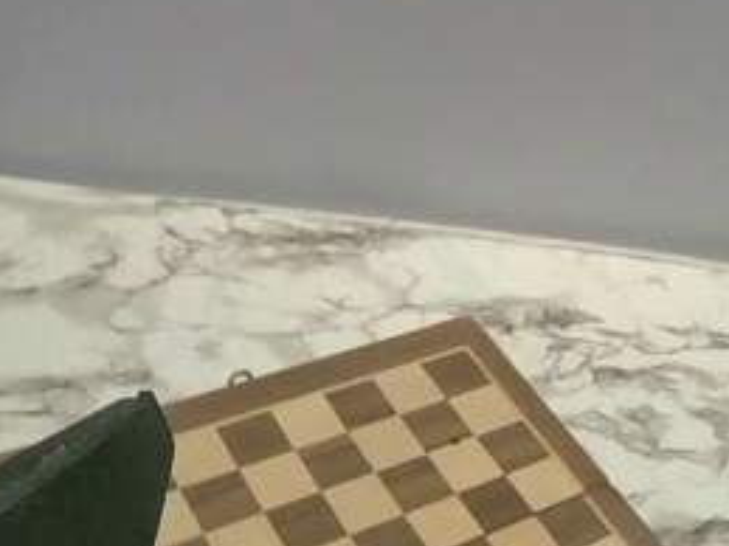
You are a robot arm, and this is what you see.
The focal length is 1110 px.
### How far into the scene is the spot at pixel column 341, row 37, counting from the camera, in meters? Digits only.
0.699

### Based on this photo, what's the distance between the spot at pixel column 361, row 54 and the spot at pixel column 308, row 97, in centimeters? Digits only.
4.7

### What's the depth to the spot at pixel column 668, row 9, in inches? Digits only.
26.4

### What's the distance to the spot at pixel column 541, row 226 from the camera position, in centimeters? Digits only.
78.2

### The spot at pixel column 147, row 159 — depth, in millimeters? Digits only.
764

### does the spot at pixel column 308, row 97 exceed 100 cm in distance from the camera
no

